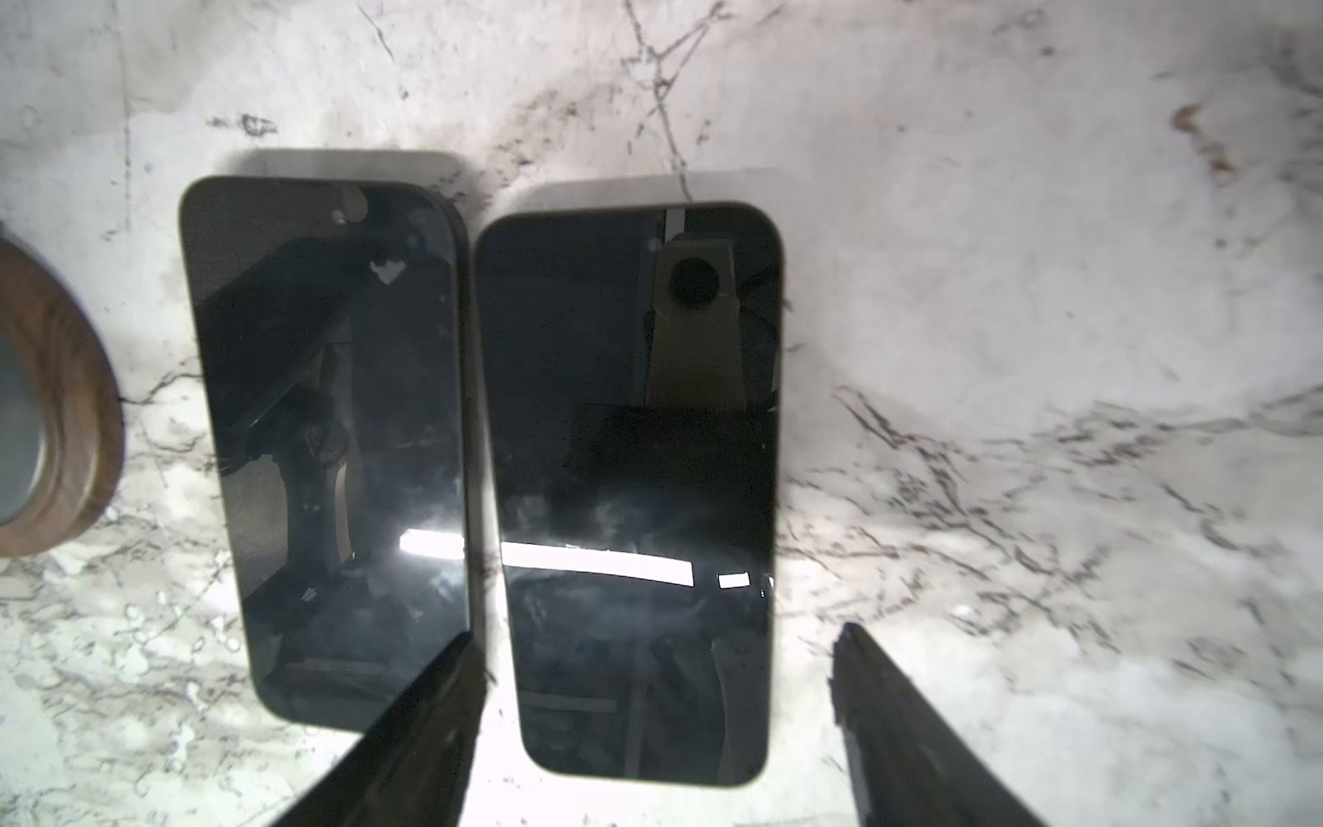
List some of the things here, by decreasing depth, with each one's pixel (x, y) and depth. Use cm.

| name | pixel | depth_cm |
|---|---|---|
| black smartphone | [326, 315] | 11.3 |
| black smartphone | [630, 358] | 10.9 |

